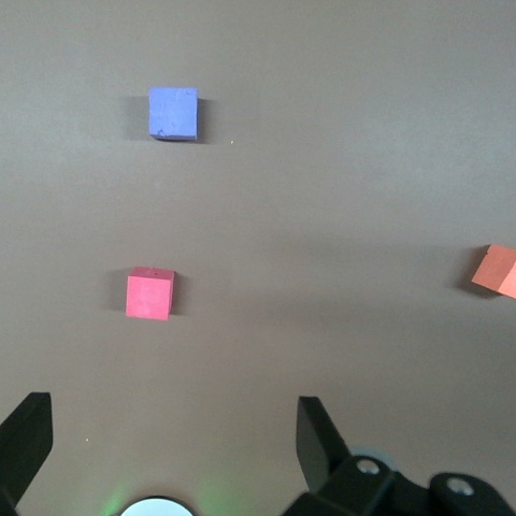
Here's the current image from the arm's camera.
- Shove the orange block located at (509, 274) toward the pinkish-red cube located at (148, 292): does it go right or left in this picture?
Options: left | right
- left
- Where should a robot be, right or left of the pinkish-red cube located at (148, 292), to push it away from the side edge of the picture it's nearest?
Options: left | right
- left
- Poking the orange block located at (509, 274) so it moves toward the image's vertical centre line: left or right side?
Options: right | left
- right
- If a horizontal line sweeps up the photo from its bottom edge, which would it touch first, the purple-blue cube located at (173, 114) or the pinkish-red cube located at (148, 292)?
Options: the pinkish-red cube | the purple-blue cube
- the pinkish-red cube
